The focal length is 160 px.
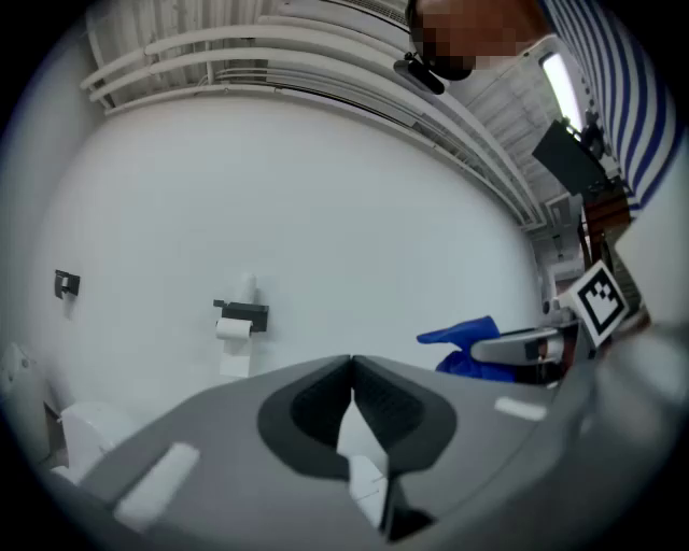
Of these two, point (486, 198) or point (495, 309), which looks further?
point (486, 198)

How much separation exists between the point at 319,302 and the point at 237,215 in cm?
52.6

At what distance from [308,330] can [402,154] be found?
4.399ft

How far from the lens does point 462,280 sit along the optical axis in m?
0.977

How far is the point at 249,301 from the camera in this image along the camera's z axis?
1.797 feet

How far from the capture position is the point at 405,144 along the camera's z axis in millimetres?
1075

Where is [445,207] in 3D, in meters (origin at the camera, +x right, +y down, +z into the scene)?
(0.726, -0.519, 1.060)

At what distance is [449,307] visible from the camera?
0.893 metres

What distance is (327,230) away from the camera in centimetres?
72.7

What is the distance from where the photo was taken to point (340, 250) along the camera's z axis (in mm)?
729

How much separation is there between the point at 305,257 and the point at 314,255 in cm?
4.3

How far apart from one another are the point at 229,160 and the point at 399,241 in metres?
1.008

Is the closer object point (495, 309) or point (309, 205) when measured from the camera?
point (309, 205)

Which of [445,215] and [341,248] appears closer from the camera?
[341,248]

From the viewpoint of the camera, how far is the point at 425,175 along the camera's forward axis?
1.063m

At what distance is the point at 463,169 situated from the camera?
1369 millimetres

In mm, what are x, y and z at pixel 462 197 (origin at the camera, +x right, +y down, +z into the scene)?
(1022, -707, 1197)
